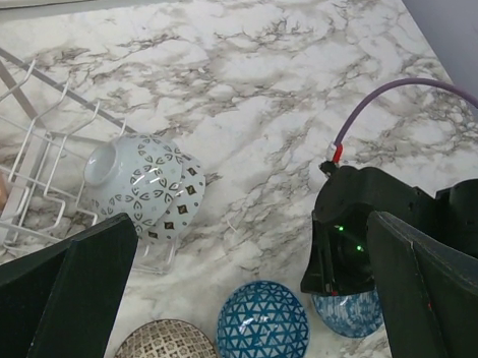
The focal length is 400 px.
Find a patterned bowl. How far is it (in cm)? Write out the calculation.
Position in the image: (262, 323)
Edges: (217, 333), (308, 333)
Size in pixels = 308 − 217 = 91 px
Physical size ≈ 11.0 cm
Depth = focal length × physical size / size in pixels = 400 × 11.0 / 91 = 48.4 cm
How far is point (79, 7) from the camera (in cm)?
61.9
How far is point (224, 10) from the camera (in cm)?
71.0
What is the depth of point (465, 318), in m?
0.073
